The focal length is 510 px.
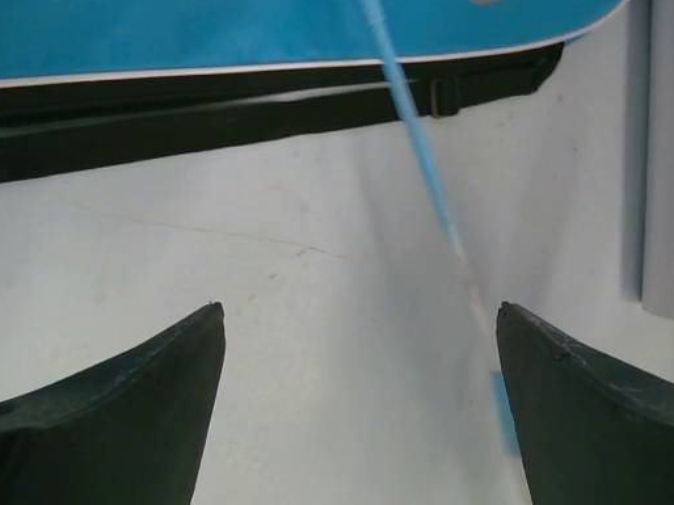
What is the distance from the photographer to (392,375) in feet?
1.027

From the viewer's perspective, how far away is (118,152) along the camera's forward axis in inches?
9.26

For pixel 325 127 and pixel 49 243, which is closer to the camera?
pixel 49 243

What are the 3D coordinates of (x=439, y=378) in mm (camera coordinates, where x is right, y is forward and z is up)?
(67, 329, -82)

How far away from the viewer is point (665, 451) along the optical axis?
0.065 metres

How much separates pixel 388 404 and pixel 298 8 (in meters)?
0.228

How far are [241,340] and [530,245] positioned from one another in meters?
0.205

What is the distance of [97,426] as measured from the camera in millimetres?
82

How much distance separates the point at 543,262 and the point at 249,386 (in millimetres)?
218

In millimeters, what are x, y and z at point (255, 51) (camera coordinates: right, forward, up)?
(-38, 245, 95)

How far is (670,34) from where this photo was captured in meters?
0.346

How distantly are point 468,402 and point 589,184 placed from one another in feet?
0.593

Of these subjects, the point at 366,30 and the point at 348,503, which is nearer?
the point at 366,30

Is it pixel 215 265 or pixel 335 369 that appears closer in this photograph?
pixel 215 265

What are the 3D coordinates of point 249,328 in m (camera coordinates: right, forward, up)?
(-0.045, 0.272, -0.040)

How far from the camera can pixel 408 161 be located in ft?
0.984

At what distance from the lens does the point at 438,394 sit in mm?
329

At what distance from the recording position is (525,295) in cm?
35.1

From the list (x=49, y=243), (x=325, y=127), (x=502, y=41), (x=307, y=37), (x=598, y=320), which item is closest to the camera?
(x=49, y=243)

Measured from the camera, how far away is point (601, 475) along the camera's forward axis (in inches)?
3.27

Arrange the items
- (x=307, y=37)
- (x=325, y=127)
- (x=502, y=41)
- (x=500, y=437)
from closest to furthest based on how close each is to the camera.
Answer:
(x=307, y=37), (x=325, y=127), (x=502, y=41), (x=500, y=437)

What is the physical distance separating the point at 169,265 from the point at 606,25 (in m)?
0.337

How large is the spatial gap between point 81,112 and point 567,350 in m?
0.213
